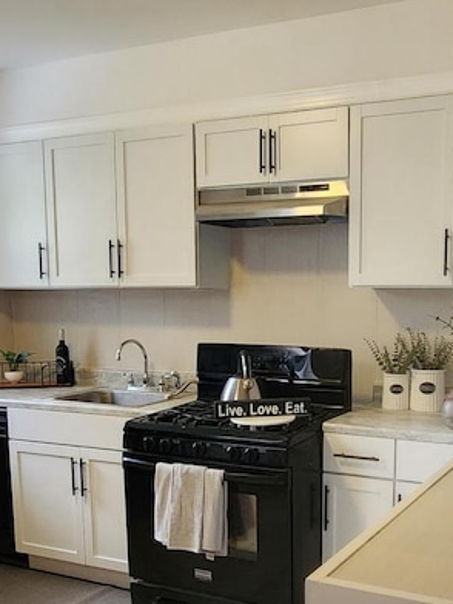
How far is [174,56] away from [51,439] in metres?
1.94

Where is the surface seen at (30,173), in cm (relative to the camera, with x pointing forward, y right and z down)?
(403, -103, -66)

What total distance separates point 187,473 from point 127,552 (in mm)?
698

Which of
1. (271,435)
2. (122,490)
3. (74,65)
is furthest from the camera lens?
(74,65)

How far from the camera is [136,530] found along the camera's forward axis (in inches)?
118

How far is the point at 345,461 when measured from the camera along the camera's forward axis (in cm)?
281

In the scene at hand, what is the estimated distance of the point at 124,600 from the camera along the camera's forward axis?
3269 mm

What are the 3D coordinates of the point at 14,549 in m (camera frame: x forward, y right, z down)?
(3.66, -1.09, 1.28)

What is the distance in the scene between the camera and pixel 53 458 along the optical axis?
3.46 m

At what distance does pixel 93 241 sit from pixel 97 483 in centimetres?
125

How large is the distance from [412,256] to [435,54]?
0.82 meters

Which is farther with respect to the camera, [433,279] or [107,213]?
[107,213]

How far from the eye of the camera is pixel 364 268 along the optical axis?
3.06 metres

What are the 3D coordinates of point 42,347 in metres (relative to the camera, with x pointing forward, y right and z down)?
(4.39, -1.09, 0.29)

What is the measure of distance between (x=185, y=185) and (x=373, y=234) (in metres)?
0.96

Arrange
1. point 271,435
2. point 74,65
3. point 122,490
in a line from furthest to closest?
point 74,65 > point 122,490 > point 271,435

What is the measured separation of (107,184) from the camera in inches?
147

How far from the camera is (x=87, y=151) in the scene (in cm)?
381

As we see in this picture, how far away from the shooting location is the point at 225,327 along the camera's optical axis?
12.3ft

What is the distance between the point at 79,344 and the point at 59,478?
99 cm

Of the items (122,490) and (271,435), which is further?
(122,490)

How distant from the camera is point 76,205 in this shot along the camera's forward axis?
3.85 meters

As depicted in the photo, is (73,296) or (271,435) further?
(73,296)
